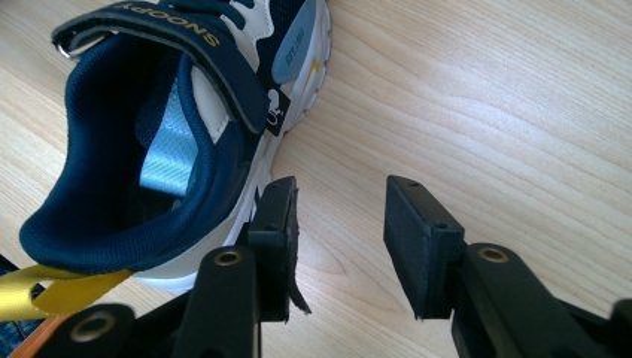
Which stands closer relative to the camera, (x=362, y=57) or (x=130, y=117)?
(x=130, y=117)

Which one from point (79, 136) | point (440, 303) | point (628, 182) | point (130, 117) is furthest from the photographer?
point (628, 182)

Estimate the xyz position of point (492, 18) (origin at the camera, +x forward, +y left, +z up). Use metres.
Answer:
(0.191, -0.105, 0.095)

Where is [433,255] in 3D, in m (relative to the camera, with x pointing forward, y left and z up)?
(0.073, -0.027, -0.017)

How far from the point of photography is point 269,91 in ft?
0.490

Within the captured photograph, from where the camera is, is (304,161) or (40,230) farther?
(304,161)

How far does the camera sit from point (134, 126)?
155 mm

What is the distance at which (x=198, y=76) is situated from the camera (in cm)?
12.0

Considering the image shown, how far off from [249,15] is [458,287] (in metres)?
0.143

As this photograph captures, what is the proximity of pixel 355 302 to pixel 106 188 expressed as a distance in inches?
5.58

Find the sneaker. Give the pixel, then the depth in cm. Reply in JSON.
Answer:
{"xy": [148, 149], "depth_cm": 14.3}

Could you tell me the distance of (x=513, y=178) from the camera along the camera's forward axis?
18.3 centimetres

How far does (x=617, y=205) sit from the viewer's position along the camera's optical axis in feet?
0.574

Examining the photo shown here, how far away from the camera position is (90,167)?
13.3 centimetres

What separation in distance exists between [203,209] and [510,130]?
17.1 centimetres

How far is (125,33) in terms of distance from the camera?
127mm

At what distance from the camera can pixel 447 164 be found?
189mm

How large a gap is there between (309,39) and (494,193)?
13.5 centimetres
